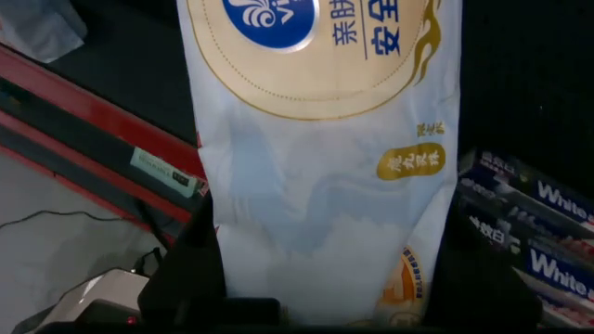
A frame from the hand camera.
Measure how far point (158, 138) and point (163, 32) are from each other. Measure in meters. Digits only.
0.15
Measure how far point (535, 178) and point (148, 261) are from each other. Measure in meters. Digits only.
1.12
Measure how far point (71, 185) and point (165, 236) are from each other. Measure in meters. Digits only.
0.43
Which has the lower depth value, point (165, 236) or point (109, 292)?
point (109, 292)
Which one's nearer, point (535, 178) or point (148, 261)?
point (535, 178)
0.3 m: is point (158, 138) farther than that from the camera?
Yes.
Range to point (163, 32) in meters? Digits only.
0.40
